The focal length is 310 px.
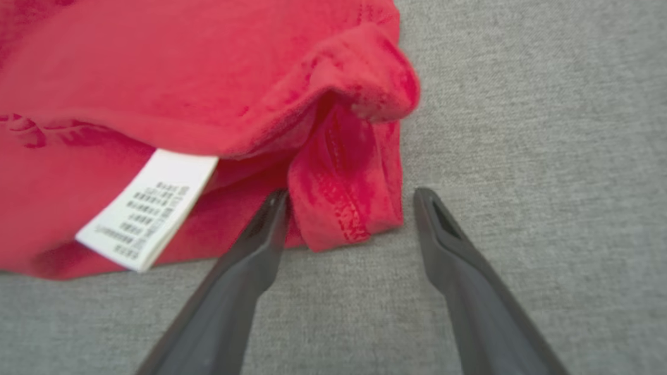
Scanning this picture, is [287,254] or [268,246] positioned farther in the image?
[287,254]

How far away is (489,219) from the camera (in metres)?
0.097

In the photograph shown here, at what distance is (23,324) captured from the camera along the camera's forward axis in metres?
0.122

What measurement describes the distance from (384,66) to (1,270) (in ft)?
0.589

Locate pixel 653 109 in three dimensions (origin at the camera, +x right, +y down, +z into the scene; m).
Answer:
(0.107, -0.026, 0.097)

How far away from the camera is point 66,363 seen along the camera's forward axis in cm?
11.3

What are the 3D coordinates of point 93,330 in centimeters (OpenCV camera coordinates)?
(-8.7, 5.2, 11.4)

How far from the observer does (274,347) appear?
9.8 cm

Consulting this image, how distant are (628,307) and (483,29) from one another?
0.109m

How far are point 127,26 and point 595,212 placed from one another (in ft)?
0.797

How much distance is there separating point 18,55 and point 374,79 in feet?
0.851

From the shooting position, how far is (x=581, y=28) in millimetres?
115

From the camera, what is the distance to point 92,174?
137 mm

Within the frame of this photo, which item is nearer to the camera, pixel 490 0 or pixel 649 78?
pixel 649 78

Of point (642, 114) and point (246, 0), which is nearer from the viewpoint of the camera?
point (642, 114)

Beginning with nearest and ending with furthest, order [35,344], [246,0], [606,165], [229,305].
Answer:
[229,305] → [606,165] → [35,344] → [246,0]

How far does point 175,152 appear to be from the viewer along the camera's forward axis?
9.3 centimetres

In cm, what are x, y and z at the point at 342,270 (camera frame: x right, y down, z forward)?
(0.3, 2.7, 10.1)

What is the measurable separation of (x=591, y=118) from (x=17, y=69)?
0.999 feet

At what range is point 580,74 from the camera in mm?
107

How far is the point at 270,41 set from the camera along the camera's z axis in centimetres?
14.5

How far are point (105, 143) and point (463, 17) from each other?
6.62 inches

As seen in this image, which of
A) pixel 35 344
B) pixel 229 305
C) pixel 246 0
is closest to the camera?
pixel 229 305
